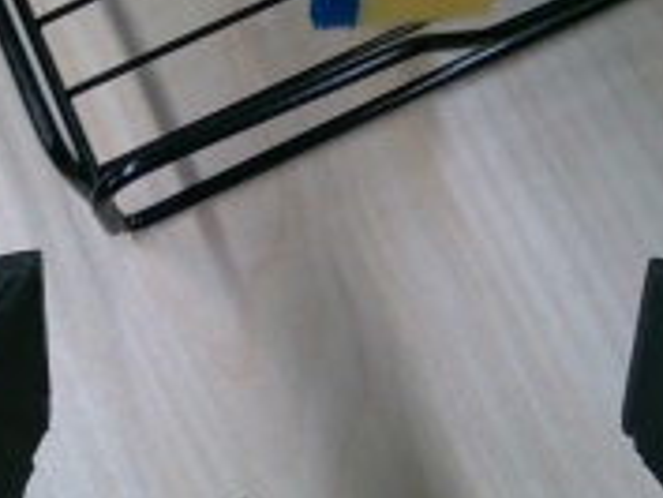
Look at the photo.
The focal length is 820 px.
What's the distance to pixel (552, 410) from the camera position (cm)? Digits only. 16.9
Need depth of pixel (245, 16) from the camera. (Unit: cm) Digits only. 19.6
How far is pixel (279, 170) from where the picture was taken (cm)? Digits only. 18.5
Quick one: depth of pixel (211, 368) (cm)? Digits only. 17.3
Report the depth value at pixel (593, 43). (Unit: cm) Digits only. 19.1
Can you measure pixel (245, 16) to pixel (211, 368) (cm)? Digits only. 8.5
